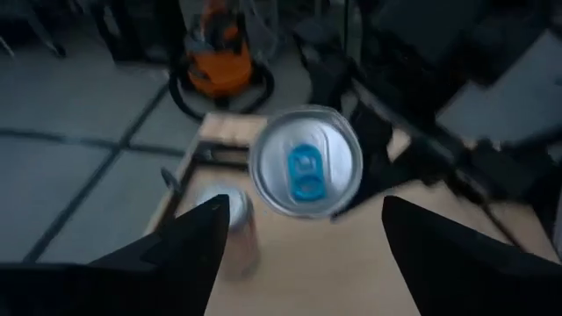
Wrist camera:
Moving straight along its axis, the tool tip reaches the level of the can located at <305, 149> after 0.031 m.
To bring the jaws onto the can located at <305, 149> vertically in the wrist view, the gripper should travel 0.014 m up.
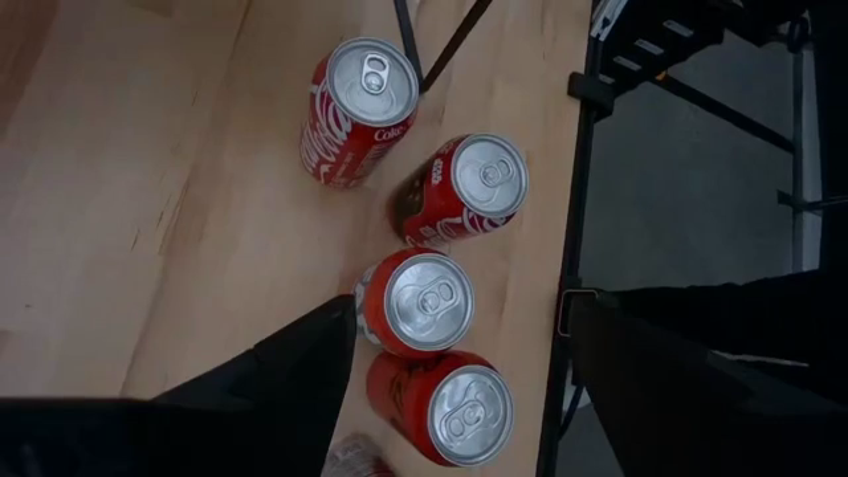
Moving straight along its axis, the tool tip reaches the level of the red can located at <457, 199> after 0.153 m.
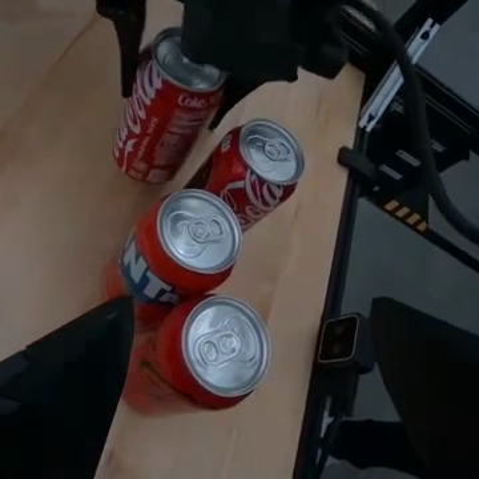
Moving straight along its axis, the tool tip reaches the level of the slim can located at <249, 173> after 0.195 m.
